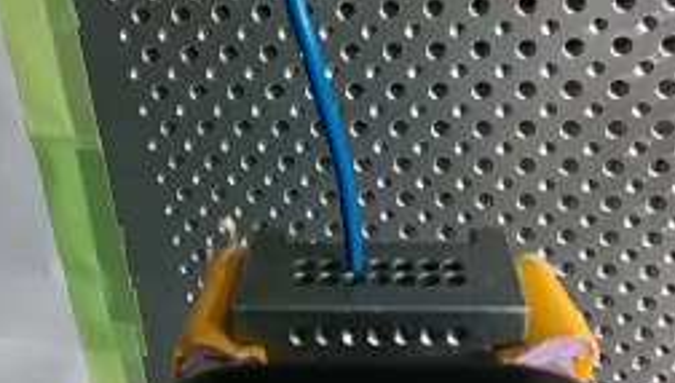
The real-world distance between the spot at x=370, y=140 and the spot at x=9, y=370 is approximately 12.5 inches.
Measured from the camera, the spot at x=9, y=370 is 21.8 inches away.
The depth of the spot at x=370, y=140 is 15.6 inches.
